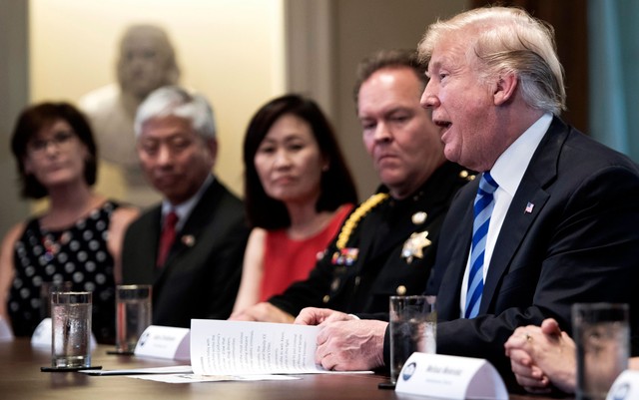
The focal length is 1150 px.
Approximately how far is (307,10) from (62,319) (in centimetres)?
378

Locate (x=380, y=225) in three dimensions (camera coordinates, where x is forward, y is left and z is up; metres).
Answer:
(3.71, -0.20, -0.08)

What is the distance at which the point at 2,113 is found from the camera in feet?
21.7

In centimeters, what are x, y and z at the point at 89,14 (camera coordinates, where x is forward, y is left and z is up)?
(672, 135, 109)

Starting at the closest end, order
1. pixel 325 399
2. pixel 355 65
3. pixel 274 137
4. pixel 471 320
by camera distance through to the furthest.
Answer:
pixel 325 399, pixel 471 320, pixel 274 137, pixel 355 65

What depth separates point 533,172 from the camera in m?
2.71

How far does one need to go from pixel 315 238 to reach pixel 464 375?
8.27ft

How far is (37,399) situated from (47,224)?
3.58m

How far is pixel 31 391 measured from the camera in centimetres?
234

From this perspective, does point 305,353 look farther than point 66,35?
No

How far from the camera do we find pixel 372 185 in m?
6.31

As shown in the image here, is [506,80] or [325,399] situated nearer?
[325,399]

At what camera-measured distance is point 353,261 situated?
150 inches

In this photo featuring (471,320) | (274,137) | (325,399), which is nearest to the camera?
(325,399)

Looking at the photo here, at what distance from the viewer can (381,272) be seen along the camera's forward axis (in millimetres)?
3562

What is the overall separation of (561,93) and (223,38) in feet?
13.4

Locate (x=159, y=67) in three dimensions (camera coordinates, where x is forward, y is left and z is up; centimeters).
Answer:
(664, 93, 77)

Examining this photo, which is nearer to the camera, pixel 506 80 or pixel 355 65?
pixel 506 80

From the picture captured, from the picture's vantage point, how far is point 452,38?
2949mm

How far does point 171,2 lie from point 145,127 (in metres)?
1.65

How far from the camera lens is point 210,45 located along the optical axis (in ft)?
22.1

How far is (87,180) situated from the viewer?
5828mm

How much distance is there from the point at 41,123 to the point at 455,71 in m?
3.34
